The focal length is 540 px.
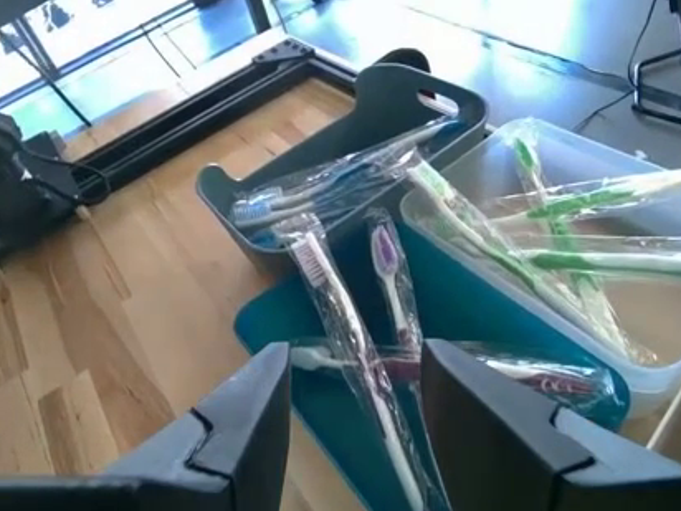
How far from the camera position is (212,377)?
37.6 centimetres

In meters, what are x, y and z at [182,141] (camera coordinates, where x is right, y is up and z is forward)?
(-0.180, 0.130, 0.603)

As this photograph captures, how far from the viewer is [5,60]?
315.1 cm

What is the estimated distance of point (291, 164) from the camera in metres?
0.456

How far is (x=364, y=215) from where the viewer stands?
33.8 centimetres

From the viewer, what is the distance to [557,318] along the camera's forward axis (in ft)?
0.893

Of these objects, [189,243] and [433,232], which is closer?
[433,232]

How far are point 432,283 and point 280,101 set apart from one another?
386 mm

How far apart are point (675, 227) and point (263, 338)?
9.89 inches

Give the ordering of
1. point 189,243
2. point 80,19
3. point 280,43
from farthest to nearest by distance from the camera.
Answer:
1. point 80,19
2. point 280,43
3. point 189,243

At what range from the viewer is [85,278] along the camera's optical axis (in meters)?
0.488

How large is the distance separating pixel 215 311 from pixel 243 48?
460mm

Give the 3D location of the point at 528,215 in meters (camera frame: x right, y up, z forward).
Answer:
(0.118, 0.025, 0.346)

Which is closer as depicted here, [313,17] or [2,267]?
[2,267]

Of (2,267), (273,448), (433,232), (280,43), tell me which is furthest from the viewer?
(280,43)

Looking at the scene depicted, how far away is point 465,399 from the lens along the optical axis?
0.271 feet

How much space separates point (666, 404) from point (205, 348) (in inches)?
11.46

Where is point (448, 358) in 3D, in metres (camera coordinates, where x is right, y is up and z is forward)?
(0.019, -0.018, 0.096)

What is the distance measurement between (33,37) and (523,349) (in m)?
3.853

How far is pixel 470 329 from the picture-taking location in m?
0.307

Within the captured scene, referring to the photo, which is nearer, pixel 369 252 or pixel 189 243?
pixel 369 252

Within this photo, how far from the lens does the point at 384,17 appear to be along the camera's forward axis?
108.78 inches

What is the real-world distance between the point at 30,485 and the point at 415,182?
319 mm
